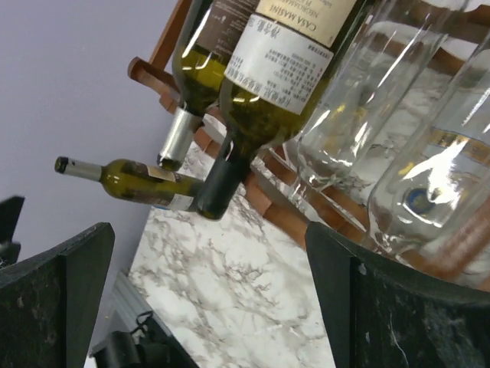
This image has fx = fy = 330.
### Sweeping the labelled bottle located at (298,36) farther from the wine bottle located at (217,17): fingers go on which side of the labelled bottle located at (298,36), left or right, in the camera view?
Left.

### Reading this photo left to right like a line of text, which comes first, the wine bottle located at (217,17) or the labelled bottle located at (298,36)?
The wine bottle.

